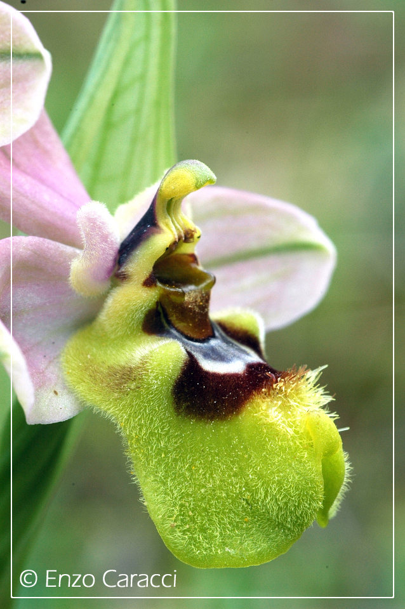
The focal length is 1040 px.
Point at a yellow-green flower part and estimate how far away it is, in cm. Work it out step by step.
Pixel: (203, 399)
Opposite edges: (130, 234), (273, 557)
Span in pixels = √((273 − 130)² + (557 − 234)²) = 353 px
True span ≈ 1.2 cm
Depth = focal length × true span / span in pixels = 1040 × 1.2 / 353 = 3.5 cm
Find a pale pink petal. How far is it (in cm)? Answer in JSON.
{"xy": [261, 254], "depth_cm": 4.7}
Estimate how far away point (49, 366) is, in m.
0.037
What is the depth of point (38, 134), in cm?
3.8
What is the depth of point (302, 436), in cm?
3.6
